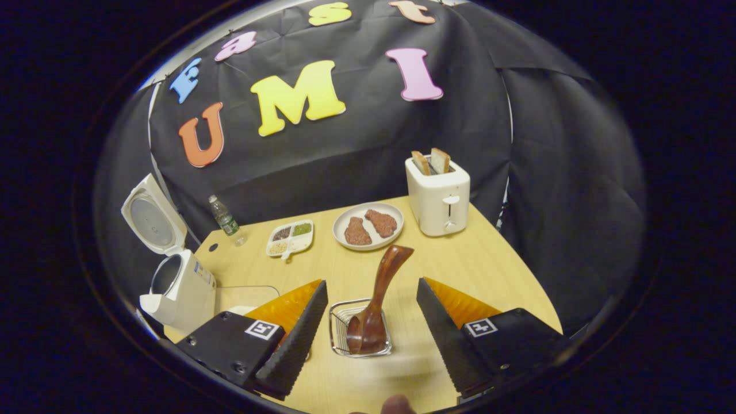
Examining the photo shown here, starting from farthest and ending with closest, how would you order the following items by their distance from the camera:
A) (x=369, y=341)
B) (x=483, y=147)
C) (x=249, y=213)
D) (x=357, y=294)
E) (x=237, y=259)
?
(x=249, y=213), (x=483, y=147), (x=237, y=259), (x=357, y=294), (x=369, y=341)

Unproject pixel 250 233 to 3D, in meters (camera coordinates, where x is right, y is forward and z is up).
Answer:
(-0.477, 0.625, -0.106)

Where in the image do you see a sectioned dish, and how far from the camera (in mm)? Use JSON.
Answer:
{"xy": [290, 237], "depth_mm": 537}

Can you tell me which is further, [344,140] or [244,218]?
[244,218]

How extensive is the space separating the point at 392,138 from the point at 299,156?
36.5 cm

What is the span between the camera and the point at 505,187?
0.770m

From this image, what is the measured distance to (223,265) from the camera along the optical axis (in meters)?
0.463

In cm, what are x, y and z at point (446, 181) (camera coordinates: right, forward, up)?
(15.9, 35.4, 6.8)

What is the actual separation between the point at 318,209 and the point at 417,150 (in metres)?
0.487

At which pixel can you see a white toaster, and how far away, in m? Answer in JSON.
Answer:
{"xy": [437, 195], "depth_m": 0.360}

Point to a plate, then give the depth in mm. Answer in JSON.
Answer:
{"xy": [337, 229], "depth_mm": 523}

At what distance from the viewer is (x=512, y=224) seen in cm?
78.1

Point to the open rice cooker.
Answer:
(184, 287)

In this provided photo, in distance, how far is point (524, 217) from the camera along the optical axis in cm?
66.8

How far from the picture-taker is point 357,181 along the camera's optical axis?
72.0cm

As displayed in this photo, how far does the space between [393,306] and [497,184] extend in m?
0.844

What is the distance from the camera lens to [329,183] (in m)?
0.714

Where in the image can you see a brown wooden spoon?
(380, 294)

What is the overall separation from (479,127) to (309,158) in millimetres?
732

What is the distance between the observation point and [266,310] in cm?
8.5

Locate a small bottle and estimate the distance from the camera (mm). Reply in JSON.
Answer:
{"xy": [224, 218], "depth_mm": 494}

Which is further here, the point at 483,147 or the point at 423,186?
the point at 483,147

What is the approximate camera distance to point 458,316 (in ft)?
0.258
